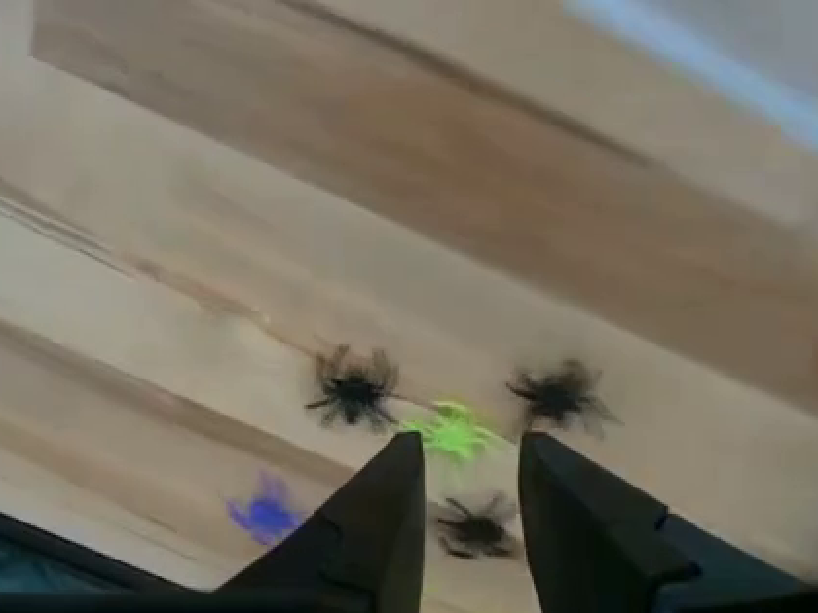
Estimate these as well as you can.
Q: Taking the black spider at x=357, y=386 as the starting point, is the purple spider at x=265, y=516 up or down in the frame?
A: Down
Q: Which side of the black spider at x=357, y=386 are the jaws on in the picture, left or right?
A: Right
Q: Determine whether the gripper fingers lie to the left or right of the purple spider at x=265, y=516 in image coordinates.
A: Right
